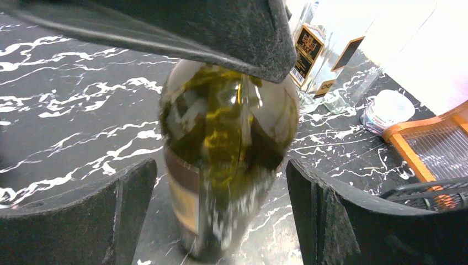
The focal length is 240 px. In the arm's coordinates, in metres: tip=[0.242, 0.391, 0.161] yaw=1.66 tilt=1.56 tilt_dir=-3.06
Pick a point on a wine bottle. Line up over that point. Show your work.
Wine bottle: pixel (229, 112)
Going straight down, the gripper lands at: (221, 163)
Gap right in the image ≈ -0.004 m
Gap up in the image ≈ -0.013 m, ignoring height (the point only appears above the landing spot because of the viewpoint)
Image right, in the arm's axes = (cos(yaw), sin(yaw)) = (cos(1.66), sin(1.66)) = (-0.089, 0.996)
Image up, in the arm's axes = (-sin(yaw), cos(yaw)) = (-0.996, -0.089)
Move = gap right × image right + gap up × image up = -0.004 × (-0.089, 0.996) + (-0.013) × (-0.996, -0.089) = (0.013, -0.003) m
New position = tip + move = (0.242, 0.391) + (0.013, -0.003) = (0.255, 0.388) m
Length of the move = √(0.013² + (-0.003)²) = 0.013 m
Lined up to begin with (within 0.02 m)? 0.013 < 0.02, so yes
